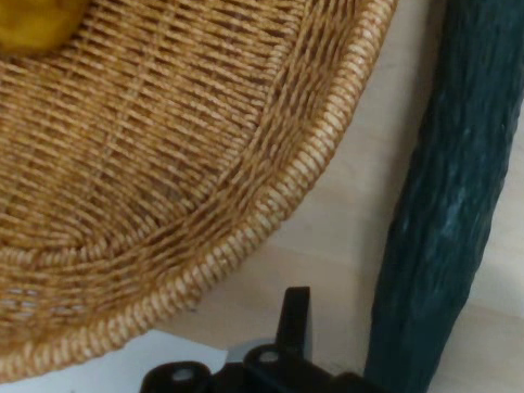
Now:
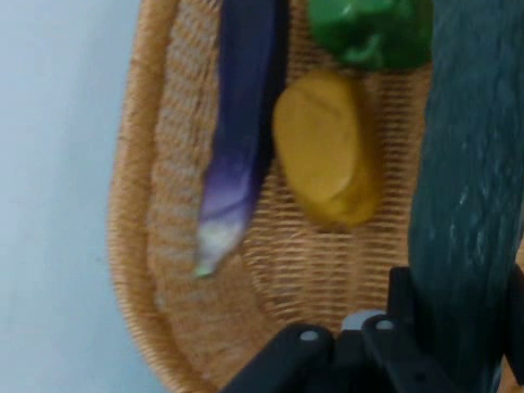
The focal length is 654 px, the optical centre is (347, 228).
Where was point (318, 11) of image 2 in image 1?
out of view
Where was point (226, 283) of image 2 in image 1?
out of view
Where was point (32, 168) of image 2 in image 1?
out of view
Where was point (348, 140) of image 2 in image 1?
out of view
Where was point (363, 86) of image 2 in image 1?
out of view
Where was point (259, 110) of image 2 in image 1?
out of view
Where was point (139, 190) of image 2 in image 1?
out of view
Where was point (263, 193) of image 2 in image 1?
out of view
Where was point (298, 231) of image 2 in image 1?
out of view
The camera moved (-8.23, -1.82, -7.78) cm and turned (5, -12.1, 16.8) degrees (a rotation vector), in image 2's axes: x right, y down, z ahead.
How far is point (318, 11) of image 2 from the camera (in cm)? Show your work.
Match in image 1: out of view, so can't triangulate
Estimated depth ~ 34.7 cm
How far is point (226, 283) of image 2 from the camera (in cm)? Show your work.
Match in image 1: out of view, so can't triangulate
Estimated depth ~ 38.3 cm
